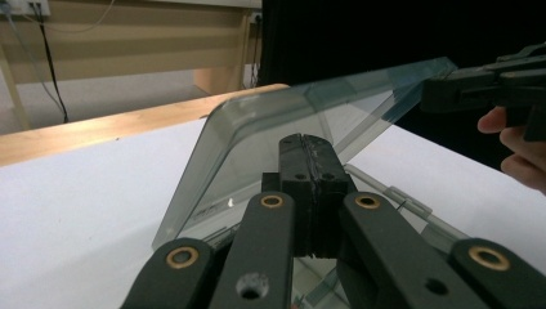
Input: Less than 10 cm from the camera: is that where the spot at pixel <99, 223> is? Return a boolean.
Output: False
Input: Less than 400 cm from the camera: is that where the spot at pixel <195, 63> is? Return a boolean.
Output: True
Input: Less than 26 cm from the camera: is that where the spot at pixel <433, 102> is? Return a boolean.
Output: True
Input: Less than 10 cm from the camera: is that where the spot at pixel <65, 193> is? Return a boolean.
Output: False
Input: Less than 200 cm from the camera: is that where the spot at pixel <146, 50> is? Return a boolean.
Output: True
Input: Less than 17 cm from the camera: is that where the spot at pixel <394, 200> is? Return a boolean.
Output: False
